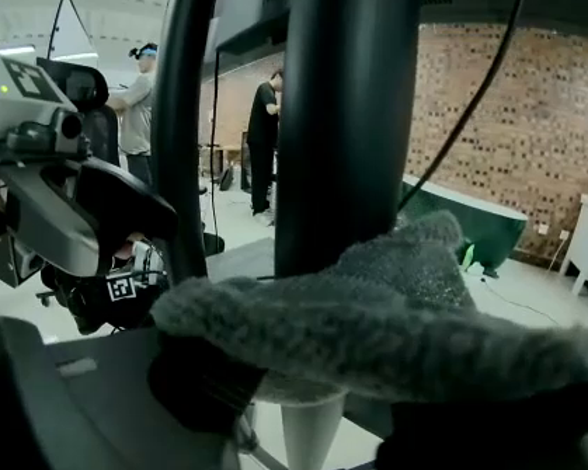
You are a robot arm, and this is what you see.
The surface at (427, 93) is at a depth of 63.6 inches.
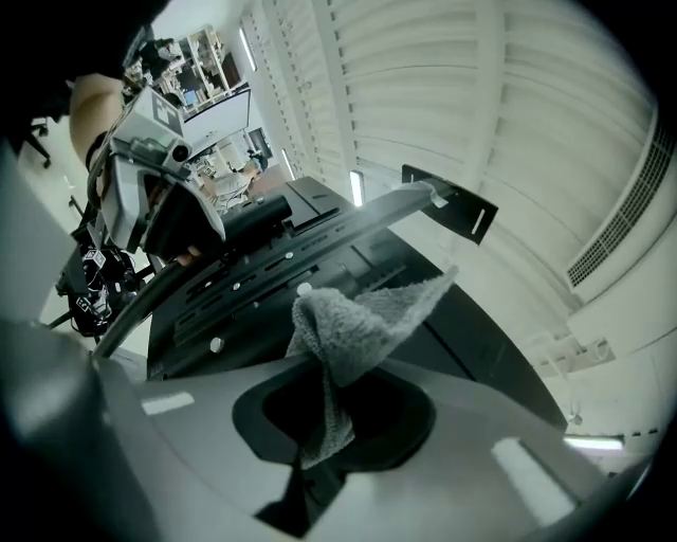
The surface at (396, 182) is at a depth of 68.8 inches.
